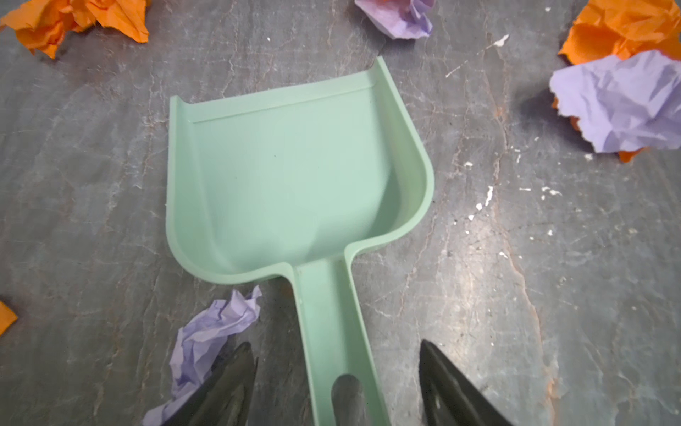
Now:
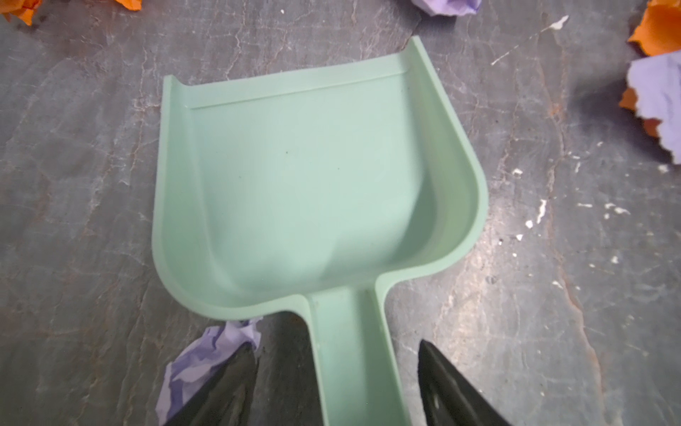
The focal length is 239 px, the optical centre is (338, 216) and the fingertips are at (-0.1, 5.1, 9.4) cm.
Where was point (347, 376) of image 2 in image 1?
[325, 327]
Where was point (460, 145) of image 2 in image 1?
[414, 143]
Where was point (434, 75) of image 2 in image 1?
[394, 87]
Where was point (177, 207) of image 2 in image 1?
[184, 202]
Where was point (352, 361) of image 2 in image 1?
[329, 316]
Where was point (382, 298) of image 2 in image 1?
[350, 262]
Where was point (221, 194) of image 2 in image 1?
[220, 191]
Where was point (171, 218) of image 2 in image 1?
[180, 210]
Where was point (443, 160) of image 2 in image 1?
[404, 156]
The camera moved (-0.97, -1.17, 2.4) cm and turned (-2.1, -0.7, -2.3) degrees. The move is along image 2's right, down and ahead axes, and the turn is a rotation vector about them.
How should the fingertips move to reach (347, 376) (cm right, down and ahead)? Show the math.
Same point in image 1: (325, 327)
Lens distortion: small
Corrected for the turn = (325, 327) rotated by (2.1, 0.7, 2.3) degrees = (324, 316)
Disparity in y = 316 − 376 = -60 px
Pixels from centre = 316 − 216 = 100 px
Depth = (focal length × move down − pixels from centre × move ahead) ÷ disparity = (239 × (-1.17) − 100 × 2.4) ÷ (-60) = (-279.63 − 240) ÷ (-60) = -519.63 ÷ (-60) = 8.7 cm
Right of the camera ≈ 0.3 cm
Down from the camera ≈ 5.4 cm
Offset = (right, down, depth) − fingertips = (0.3, 5.4, 8.7) − (-0.1, 5.1, 9.4) = (0.4, 0.3, -0.7) cm
Would closing now pinch that exact spot? yes
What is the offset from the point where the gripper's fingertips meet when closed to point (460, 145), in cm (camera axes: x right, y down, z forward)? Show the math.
Same point in image 1: (414, 143)
Lens distortion: small
Corrected for the turn = (414, 143) rotated by (2.1, 0.7, 2.3) degrees = (421, 136)
Disparity in x = 421 − 460 = -39 px
Pixels from centre = 421 − 338 = 83 px
Depth = (focal length × move right − pixels from centre × move ahead) ÷ disparity = (239 × (-0.97) − 83 × 2.4) ÷ (-39) = (-231.83 − 199.2) ÷ (-39) = -431.03 ÷ (-39) = 11.1 cm
Right of the camera ≈ 5.7 cm
Down from the camera ≈ -3.1 cm
Offset = (right, down, depth) − fingertips = (5.7, -3.1, 11.1) − (-0.1, 5.1, 9.4) = (5.8, -8.2, 1.7) cm
Would closing now pinch that exact spot? no
